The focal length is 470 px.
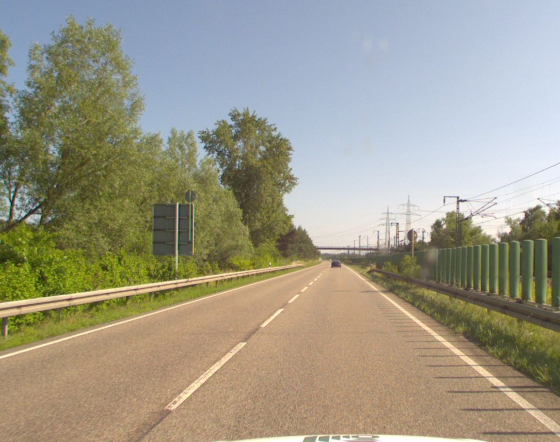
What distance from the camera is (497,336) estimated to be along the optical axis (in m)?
7.81

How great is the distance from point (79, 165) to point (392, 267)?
1941 centimetres

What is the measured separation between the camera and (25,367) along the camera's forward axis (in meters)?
7.22

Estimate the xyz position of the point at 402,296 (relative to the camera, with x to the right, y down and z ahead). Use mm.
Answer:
(4923, 2977, 18018)

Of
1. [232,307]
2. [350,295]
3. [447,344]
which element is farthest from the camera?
[350,295]

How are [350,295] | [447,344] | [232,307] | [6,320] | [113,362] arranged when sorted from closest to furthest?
[113,362] → [447,344] → [6,320] → [232,307] → [350,295]

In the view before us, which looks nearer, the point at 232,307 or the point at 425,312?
the point at 425,312

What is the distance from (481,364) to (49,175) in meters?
18.4

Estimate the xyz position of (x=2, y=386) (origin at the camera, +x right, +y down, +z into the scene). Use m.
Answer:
(-3.40, 2.05, 6.16)

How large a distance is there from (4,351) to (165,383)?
439 cm

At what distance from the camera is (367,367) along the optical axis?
6.39 m

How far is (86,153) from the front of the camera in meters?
19.1

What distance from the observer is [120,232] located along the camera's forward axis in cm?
2435

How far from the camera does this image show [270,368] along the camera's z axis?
256 inches

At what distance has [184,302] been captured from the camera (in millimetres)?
18305

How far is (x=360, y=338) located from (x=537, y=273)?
3558mm

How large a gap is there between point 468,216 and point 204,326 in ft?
139

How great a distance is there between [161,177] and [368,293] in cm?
1723

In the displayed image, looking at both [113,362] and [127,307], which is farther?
[127,307]

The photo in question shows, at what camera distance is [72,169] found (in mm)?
21009

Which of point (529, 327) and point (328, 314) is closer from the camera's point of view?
point (529, 327)

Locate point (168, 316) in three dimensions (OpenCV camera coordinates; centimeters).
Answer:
(-308, 270, 1362)

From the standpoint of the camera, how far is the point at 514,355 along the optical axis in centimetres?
647
